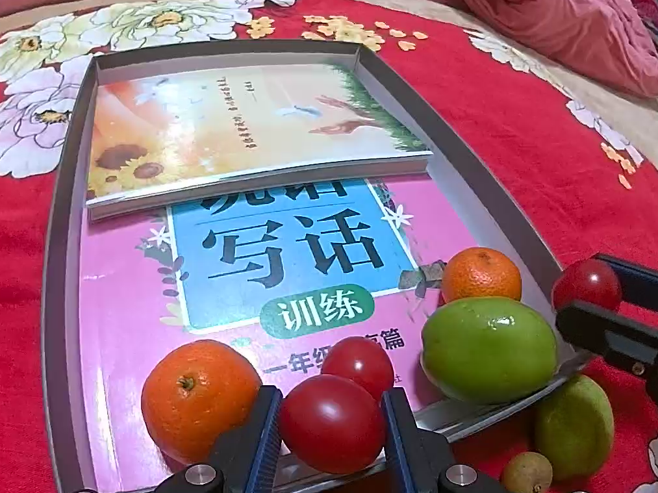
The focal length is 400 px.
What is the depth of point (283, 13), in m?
0.35
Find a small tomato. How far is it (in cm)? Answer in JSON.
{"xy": [358, 364], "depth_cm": 13.2}
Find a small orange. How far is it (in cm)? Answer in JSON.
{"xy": [480, 275], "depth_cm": 16.6}
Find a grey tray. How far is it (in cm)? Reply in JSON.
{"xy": [67, 215], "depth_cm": 15.3}
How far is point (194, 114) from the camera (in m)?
0.22
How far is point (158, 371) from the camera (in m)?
0.11
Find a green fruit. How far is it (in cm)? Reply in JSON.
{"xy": [488, 348], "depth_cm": 13.2}
